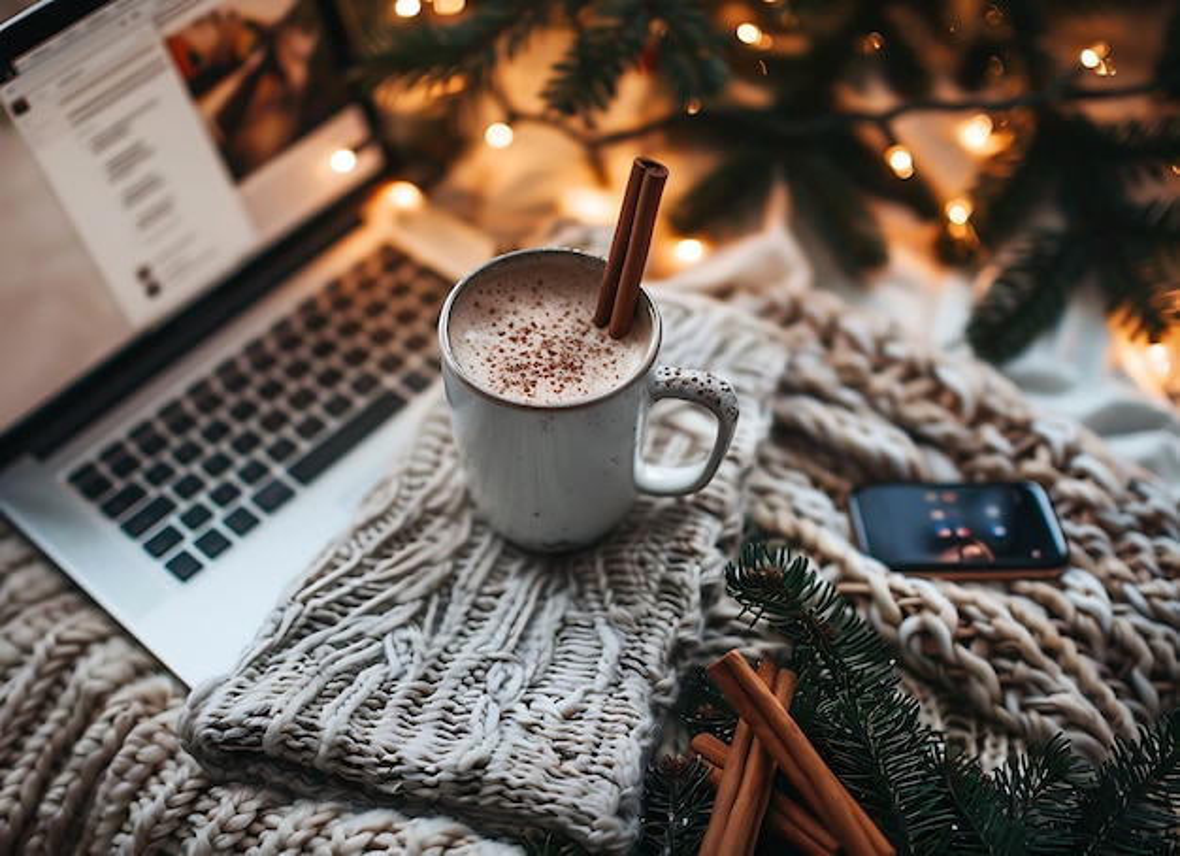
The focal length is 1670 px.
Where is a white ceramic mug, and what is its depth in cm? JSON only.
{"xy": [575, 430], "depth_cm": 68.5}
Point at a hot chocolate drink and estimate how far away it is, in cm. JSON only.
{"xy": [543, 332], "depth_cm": 71.5}
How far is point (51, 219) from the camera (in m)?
0.770
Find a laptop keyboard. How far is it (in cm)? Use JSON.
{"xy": [270, 415], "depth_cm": 82.3}
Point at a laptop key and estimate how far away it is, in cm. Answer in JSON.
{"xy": [345, 438], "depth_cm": 81.5}
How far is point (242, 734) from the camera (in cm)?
68.2
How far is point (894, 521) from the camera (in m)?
0.791
